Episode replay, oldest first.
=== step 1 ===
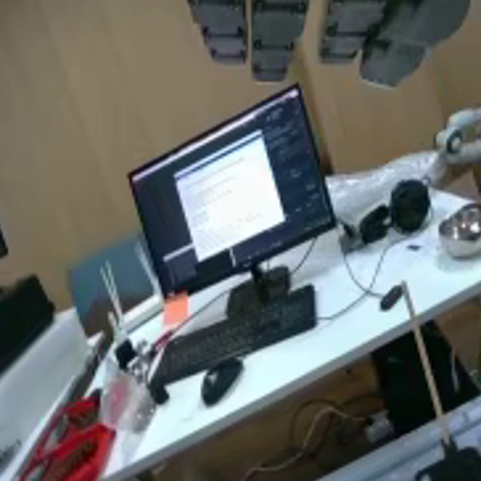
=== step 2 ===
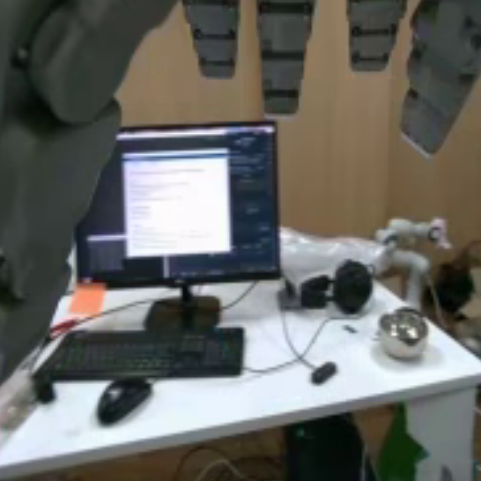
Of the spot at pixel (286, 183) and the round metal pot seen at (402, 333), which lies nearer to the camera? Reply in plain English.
The round metal pot seen at (402, 333) is the nearer one.
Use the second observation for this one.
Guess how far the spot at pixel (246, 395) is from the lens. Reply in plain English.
0.72 m, roughly.
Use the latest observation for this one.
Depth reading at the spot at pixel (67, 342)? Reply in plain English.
The spot at pixel (67, 342) sits about 0.90 m away.
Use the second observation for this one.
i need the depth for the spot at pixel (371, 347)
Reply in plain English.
Estimated at 0.84 m.
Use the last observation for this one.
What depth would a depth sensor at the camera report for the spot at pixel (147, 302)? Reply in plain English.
Maybe 1.13 m.
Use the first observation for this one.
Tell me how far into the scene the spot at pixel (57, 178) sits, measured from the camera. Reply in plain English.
Around 2.88 m.
